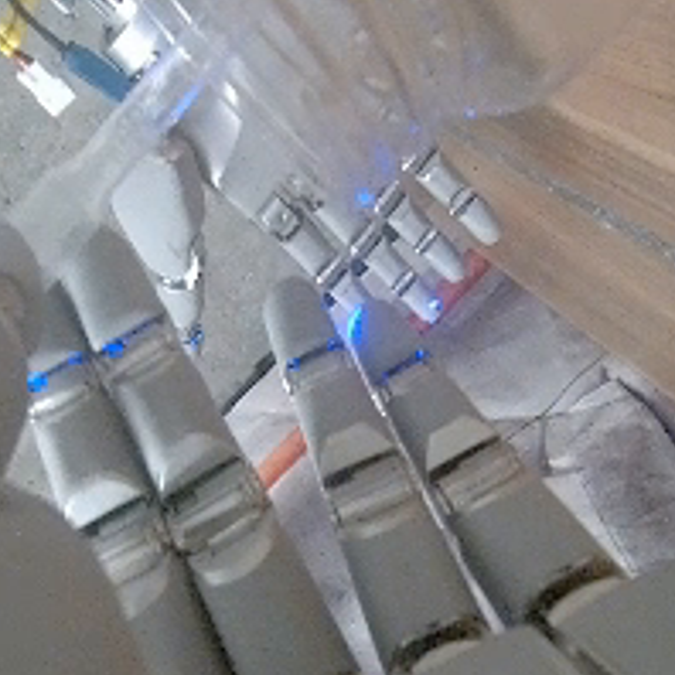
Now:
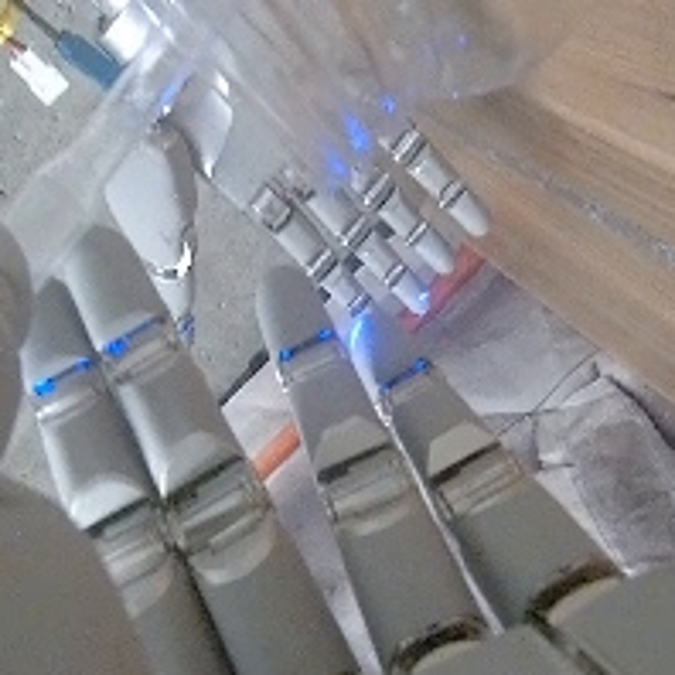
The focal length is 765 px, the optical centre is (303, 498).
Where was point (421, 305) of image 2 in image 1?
[430, 312]
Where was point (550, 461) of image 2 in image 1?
[559, 466]
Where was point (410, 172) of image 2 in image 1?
[420, 179]
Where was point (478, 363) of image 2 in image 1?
[485, 366]
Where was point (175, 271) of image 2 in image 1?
[183, 282]
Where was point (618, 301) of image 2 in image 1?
[629, 306]
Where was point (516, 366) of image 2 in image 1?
[523, 370]
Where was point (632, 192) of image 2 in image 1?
[645, 198]
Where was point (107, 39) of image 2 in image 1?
[114, 50]
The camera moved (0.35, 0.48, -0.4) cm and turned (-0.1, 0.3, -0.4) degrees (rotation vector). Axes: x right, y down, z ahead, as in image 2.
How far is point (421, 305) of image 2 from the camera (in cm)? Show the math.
Match in image 1: (430, 312)
Lens distortion: small, but non-square pixels can throw off triangulation
Depth by eye: about 42.0 cm
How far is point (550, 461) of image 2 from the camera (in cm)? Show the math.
Match in image 1: (559, 466)
Lens distortion: small
With the camera's turn undone = (559, 466) rotated by (0.1, -0.3, 0.4) degrees = (555, 466)
Disparity in x = 555 - 550 = 5 px, too small to triangulate
Depth by eye: about 69.6 cm
